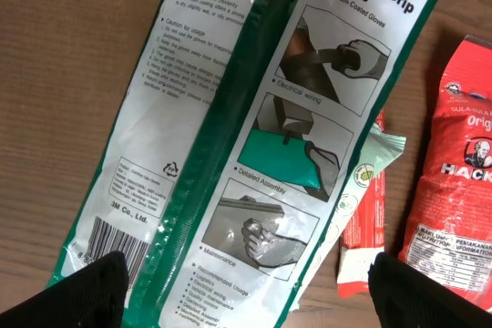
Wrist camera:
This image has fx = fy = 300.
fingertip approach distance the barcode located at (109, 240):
0.059 m
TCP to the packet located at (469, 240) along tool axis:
0.060 m
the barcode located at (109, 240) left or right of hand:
Left
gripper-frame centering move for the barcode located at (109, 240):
Left by 0.076 m, then down by 0.039 m
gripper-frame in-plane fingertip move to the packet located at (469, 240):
Right by 0.127 m, then down by 0.040 m
